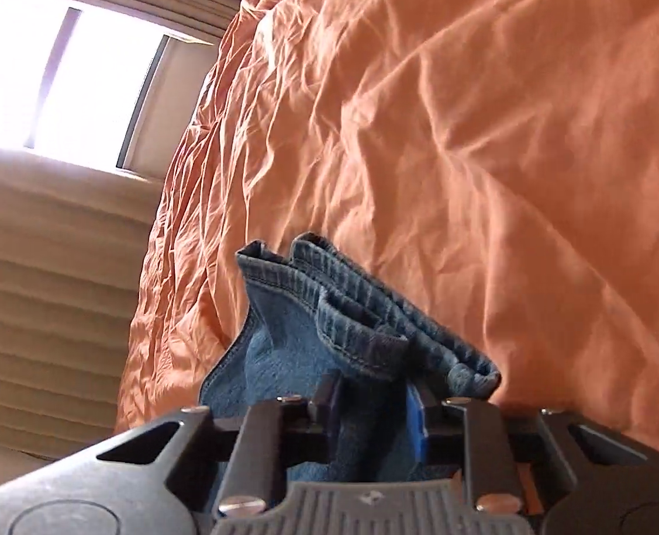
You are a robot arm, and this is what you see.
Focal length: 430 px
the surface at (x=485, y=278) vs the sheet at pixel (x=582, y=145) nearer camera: The sheet at pixel (x=582, y=145)
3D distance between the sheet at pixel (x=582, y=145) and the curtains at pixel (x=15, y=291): 1.90 meters
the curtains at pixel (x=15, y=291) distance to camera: 1.45 meters
